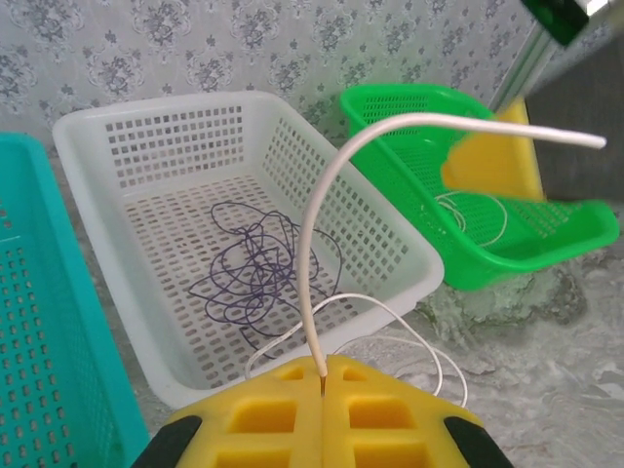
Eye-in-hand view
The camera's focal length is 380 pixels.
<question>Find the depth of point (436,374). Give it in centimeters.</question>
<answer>39.2</answer>
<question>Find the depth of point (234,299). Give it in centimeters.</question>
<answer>39.5</answer>
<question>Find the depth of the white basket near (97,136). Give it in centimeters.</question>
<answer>40.8</answer>
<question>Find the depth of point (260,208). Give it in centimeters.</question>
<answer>49.7</answer>
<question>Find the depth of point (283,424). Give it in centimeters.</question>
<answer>7.1</answer>
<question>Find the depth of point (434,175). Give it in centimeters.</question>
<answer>63.4</answer>
